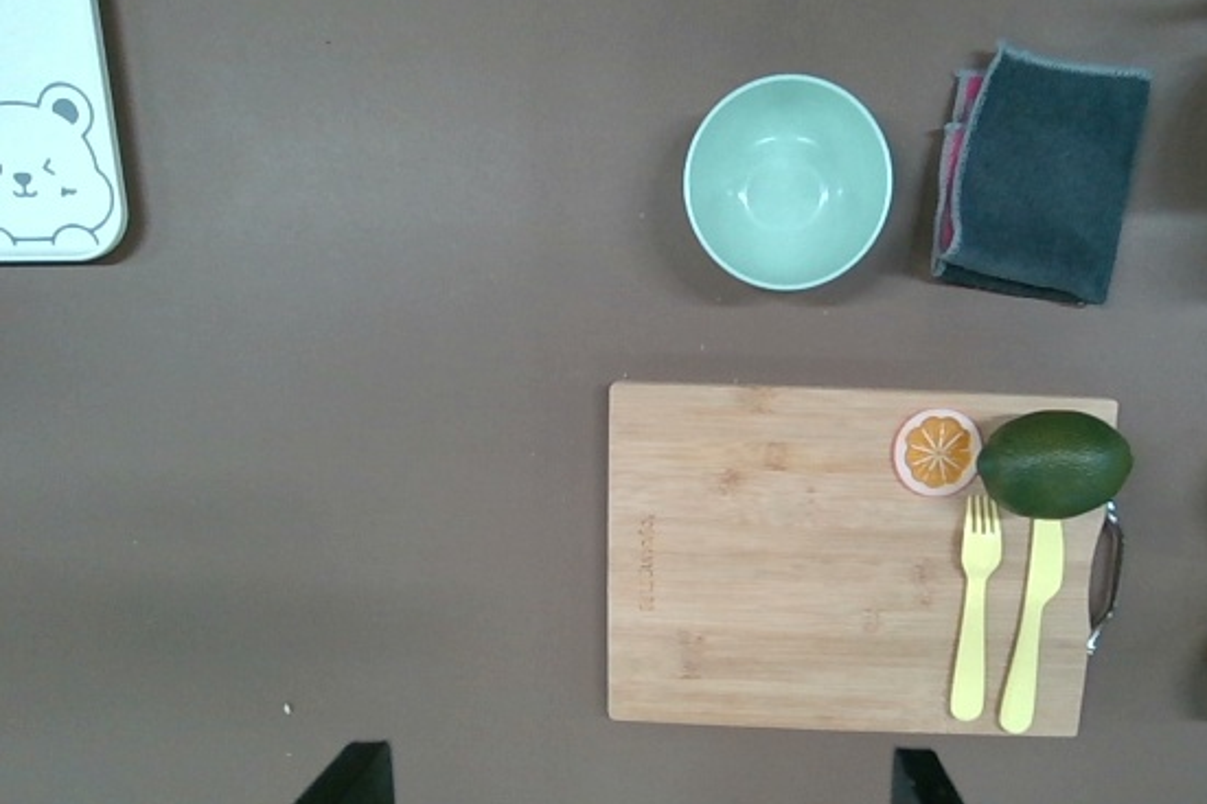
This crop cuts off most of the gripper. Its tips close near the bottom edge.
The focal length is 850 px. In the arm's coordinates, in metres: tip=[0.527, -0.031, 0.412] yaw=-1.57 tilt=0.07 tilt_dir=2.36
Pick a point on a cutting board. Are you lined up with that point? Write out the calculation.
Cutting board: pixel (785, 586)
Where the gripper would land: (711, 452)
Gap right in the picture ~ 0.048 m
Gap up in the picture ~ -0.092 m
Picture right, in the arm's axes = (cos(yaw), sin(yaw)) = (cos(-1.57), sin(-1.57)) = (0.001, -1.000)
Picture up, in the arm's axes = (-sin(yaw), cos(yaw)) = (1.000, 0.001)
Move = gap right * picture right + gap up * picture up = 0.048 * (0.001, -1.000) + (-0.092) * (1.000, 0.001) = (-0.092, -0.048) m
Goal = tip + move = (0.527, -0.031) + (-0.092, -0.048) = (0.435, -0.079) m
Distance to move = sqrt((-0.092)**2 + (-0.048)**2) = 0.104 m
Lined up (within 0.02 m)? 0.104 >= 0.02, so no
